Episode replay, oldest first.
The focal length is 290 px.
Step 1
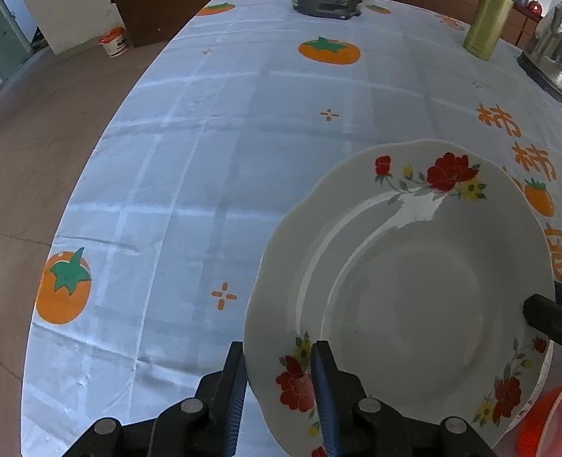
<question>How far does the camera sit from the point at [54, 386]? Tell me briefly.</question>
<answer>Maybe 0.185 m.</answer>
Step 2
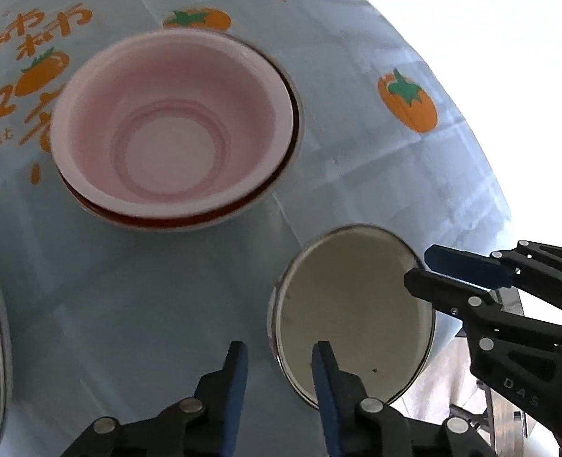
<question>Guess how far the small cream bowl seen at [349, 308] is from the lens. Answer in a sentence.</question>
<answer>I'd say 0.187 m.</answer>
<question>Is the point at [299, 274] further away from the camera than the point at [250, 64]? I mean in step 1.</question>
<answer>no</answer>
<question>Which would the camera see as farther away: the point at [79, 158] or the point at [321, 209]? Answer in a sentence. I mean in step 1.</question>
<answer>The farther one is the point at [79, 158].</answer>
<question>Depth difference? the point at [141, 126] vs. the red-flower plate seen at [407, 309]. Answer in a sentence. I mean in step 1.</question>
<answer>It's 0.187 m deeper.</answer>
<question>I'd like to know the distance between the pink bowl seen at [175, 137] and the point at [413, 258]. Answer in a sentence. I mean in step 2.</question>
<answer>It comes to 0.164 m.</answer>
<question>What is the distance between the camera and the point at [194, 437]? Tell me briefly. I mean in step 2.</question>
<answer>Roughly 0.058 m.</answer>
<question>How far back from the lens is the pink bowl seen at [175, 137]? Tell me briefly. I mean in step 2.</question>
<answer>0.169 m from the camera.</answer>
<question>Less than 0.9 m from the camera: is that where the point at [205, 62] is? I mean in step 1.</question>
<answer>yes</answer>
